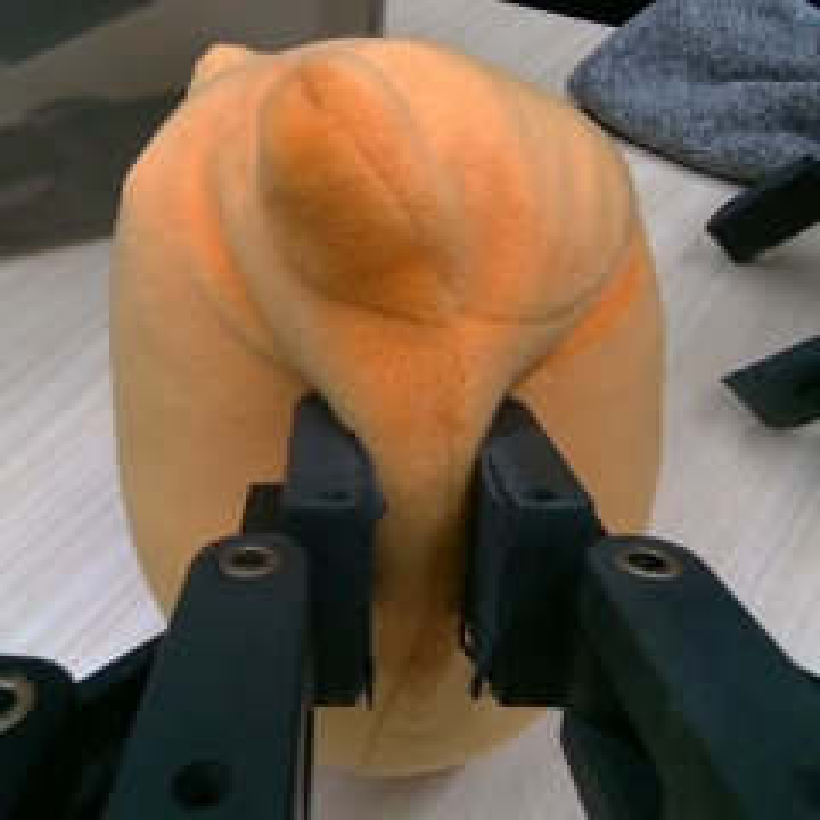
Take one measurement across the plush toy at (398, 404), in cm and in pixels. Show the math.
Actual size ≈ 9.1 cm
Opposite edges: (117, 404), (657, 404)
Size in pixels = 657 - 117 = 540 px
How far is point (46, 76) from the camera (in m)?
0.26
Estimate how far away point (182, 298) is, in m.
0.10
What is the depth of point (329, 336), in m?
0.09
